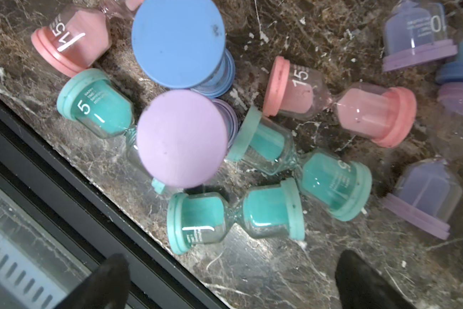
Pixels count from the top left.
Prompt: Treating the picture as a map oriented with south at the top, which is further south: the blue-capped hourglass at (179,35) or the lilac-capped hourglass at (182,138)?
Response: the blue-capped hourglass

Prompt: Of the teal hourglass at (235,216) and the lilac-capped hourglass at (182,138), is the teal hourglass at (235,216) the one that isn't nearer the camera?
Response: yes

